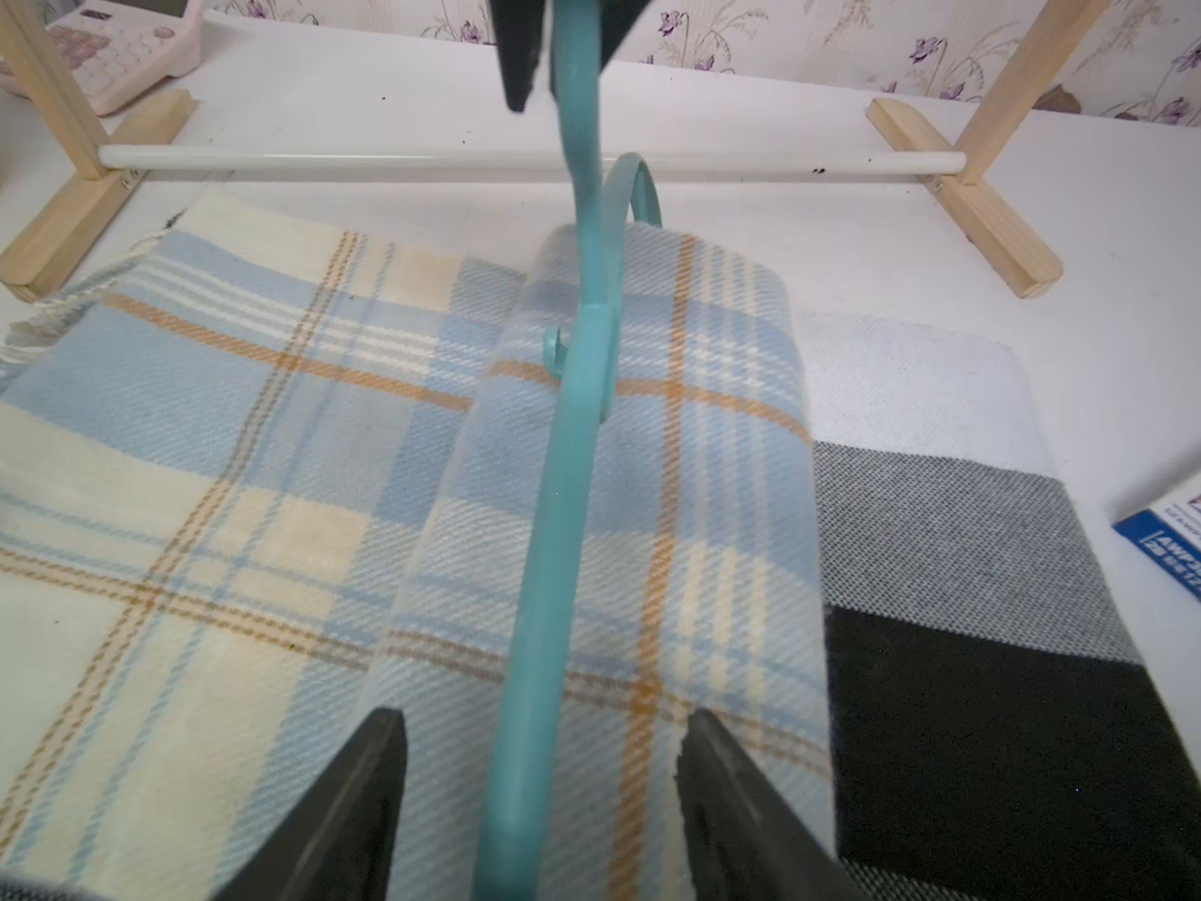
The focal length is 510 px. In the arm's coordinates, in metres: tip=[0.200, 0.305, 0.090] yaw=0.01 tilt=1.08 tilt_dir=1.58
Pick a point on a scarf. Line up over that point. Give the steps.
Scarf: at (665, 483)
Going straight down, the gripper lands at: (535, 736)
Offset right in the picture ≈ 0.041 m
Offset up in the picture ≈ 0.072 m
Picture right, in the arm's axes = (cos(yaw), sin(yaw)) = (cos(0.01), sin(0.01)) = (1.000, 0.010)
Picture up, in the arm's axes = (-sin(yaw), cos(yaw)) = (-0.010, 1.000)
Move = offset right · picture right + offset up · picture up = 0.041 · (1.000, 0.010) + 0.072 · (-0.010, 1.000) = (0.040, 0.072) m
Target = tip + move = (0.200, 0.305) + (0.040, 0.072) = (0.240, 0.377) m
Length of the move = √(0.040² + 0.072²) = 0.082 m
Already lined up (within 0.02 m)? 0.082 ≥ 0.02, so no
